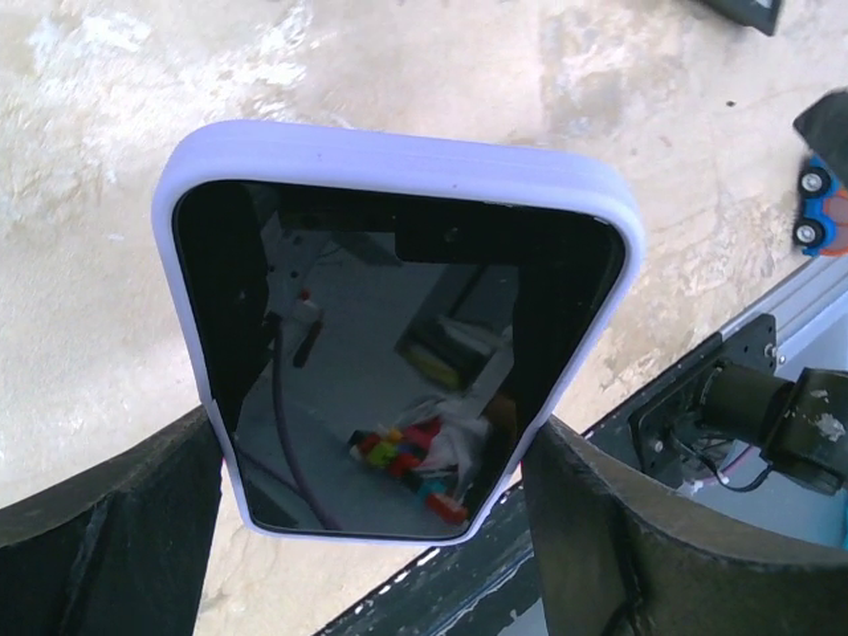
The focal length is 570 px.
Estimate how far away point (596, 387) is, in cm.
44.5
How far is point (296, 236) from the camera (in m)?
0.084
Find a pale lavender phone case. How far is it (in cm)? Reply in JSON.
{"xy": [404, 149], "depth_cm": 7.9}
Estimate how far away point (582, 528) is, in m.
0.096
